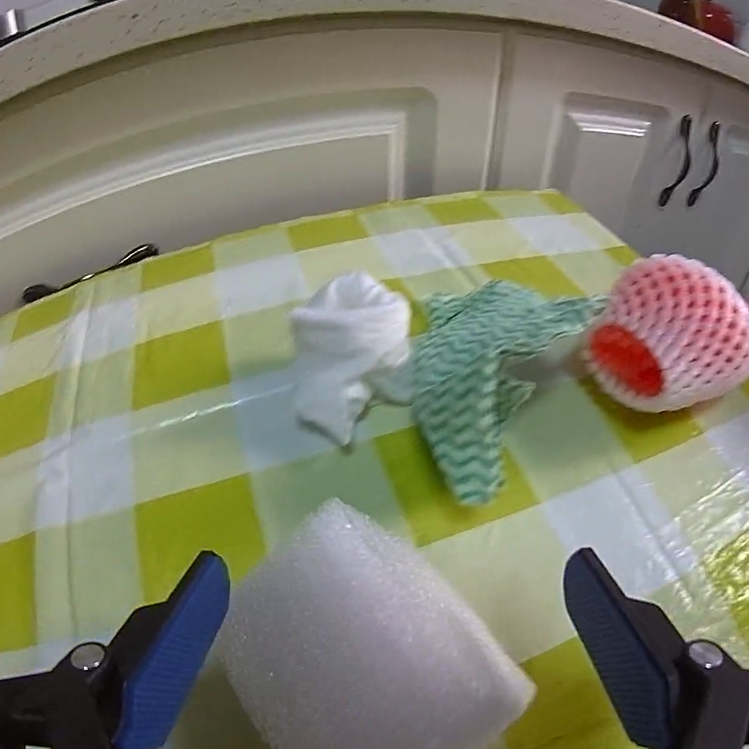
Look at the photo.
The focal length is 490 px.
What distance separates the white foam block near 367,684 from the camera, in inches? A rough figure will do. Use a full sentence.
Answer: The estimated depth of the white foam block near 367,684 from the camera is 5 in.
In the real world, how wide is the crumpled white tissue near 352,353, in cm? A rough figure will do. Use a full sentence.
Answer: Measured across, the crumpled white tissue near 352,353 comes to 5 cm.
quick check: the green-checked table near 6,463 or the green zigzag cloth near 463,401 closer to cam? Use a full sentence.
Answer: In the depth comparison of the green-checked table near 6,463 and the green zigzag cloth near 463,401, the closer one is the green zigzag cloth.
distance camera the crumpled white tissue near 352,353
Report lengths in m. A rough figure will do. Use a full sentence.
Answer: Measured from the camera, the crumpled white tissue near 352,353 is 0.19 m away.
